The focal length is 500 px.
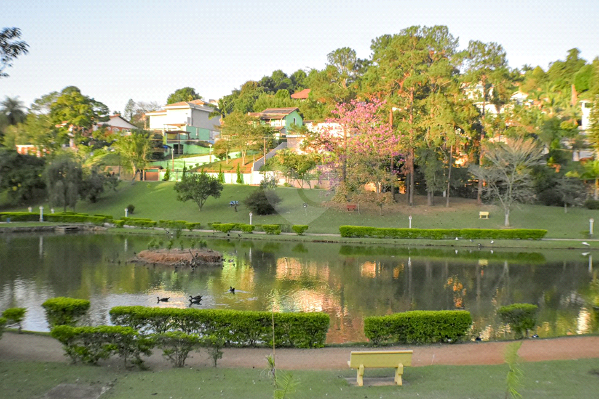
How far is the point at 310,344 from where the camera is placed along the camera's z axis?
38.8 feet

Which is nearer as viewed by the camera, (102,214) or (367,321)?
(367,321)

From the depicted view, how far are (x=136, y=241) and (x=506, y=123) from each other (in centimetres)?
3328

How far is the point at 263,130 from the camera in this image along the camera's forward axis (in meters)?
67.8

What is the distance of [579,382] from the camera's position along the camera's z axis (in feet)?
29.8

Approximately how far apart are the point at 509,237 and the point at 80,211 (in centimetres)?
3788

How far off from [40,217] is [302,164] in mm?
23644

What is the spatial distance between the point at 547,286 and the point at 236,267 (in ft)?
45.9

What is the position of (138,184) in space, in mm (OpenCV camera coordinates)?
(-18358, -1722, 57371)

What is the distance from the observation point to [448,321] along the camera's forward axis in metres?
12.2

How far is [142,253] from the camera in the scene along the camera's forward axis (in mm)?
26329

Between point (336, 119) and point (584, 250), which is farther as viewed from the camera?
point (336, 119)

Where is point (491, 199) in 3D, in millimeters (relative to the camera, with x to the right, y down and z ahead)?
(17930, 27, 46779)

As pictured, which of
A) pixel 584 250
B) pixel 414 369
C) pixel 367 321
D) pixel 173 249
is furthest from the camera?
pixel 584 250

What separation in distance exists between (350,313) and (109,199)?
1622 inches

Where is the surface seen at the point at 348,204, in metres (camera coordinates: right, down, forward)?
(4.24, 0.40, 43.55)

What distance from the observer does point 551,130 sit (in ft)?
140

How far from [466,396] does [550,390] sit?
1.59 meters

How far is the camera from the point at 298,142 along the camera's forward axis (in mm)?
60241

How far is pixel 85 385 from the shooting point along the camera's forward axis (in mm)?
8839

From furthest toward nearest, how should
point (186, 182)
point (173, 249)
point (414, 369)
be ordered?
point (186, 182)
point (173, 249)
point (414, 369)

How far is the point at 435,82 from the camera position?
46919 mm
